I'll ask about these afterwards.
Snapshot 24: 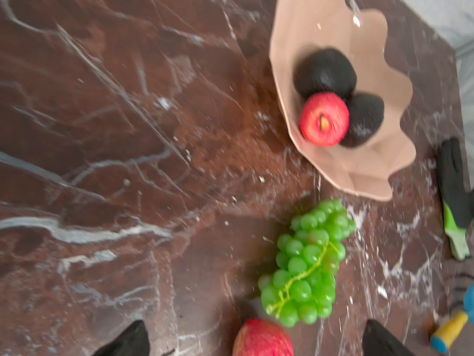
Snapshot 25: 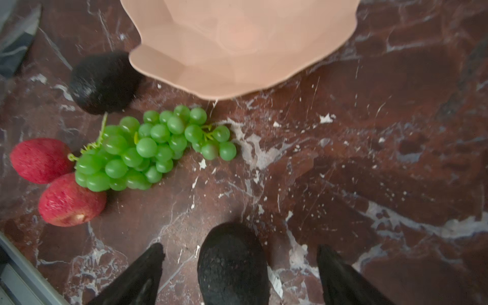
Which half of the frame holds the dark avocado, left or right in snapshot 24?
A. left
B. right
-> B
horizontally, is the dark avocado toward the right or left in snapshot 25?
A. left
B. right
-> A
